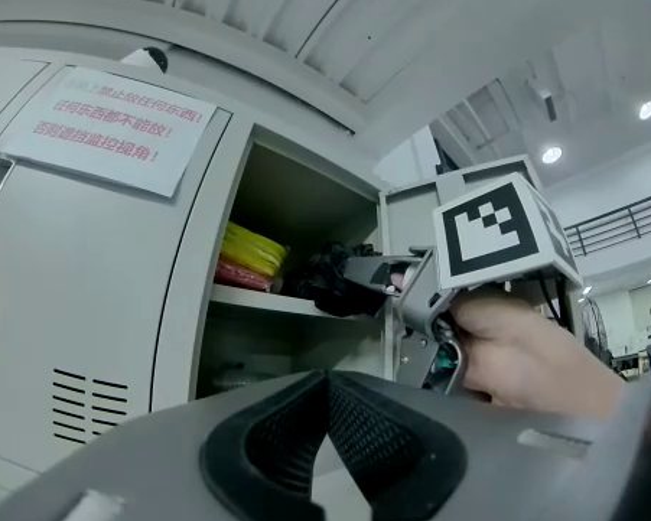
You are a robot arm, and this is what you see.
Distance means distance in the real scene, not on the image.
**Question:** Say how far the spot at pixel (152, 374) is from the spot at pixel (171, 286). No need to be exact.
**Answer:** 3 in

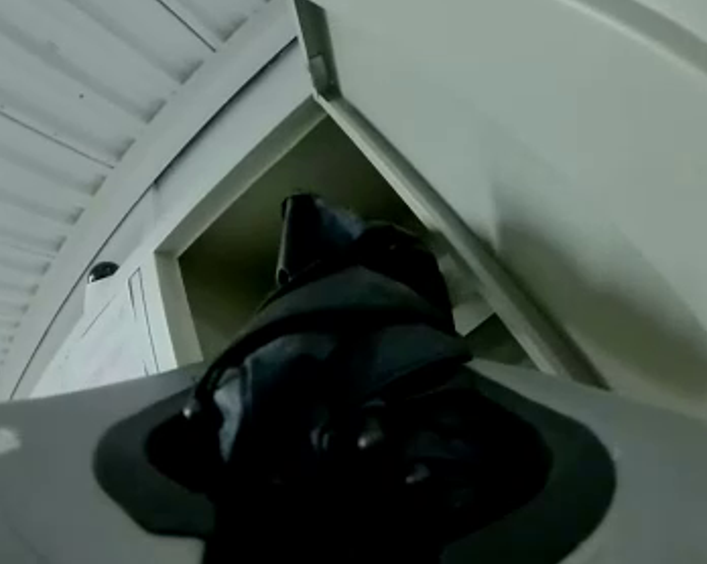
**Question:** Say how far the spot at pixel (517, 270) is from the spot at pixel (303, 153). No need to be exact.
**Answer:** 9 in

